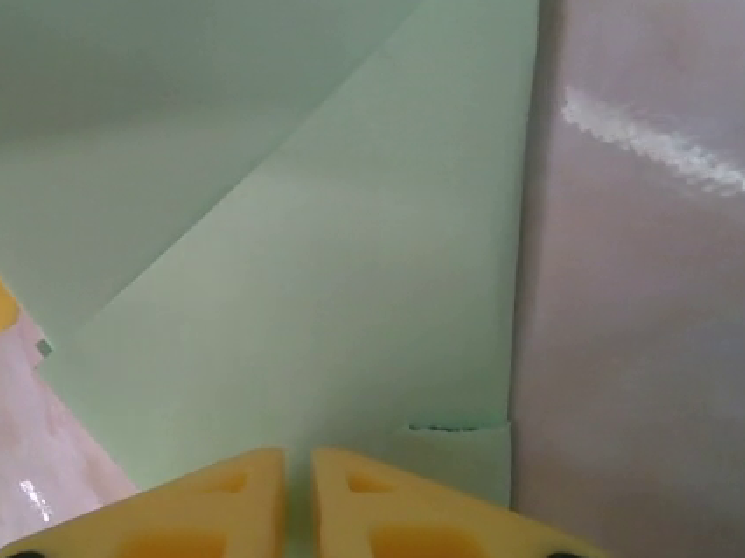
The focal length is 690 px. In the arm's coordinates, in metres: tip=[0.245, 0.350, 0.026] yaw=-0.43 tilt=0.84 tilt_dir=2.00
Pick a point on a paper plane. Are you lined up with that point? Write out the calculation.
Paper plane: at (261, 144)
Where the gripper would land if lowered vertically: (363, 456)
Offset right in the picture ≈ -0.013 m
Offset up in the picture ≈ 0.048 m
Picture right, in the arm's axes = (cos(yaw), sin(yaw)) = (cos(-0.43), sin(-0.43)) = (0.909, -0.417)
Picture up, in the arm's axes = (-sin(yaw), cos(yaw)) = (0.417, 0.909)
Move = offset right × picture right + offset up × picture up = -0.013 × (0.909, -0.417) + 0.048 × (0.417, 0.909) = (0.008, 0.049) m
Target = tip + move = (0.245, 0.350) + (0.008, 0.049) = (0.253, 0.399) m
Distance to move = √(0.008² + 0.049²) = 0.050 m
Lined up (within 0.02 m)? 0.050 ≥ 0.02, so no
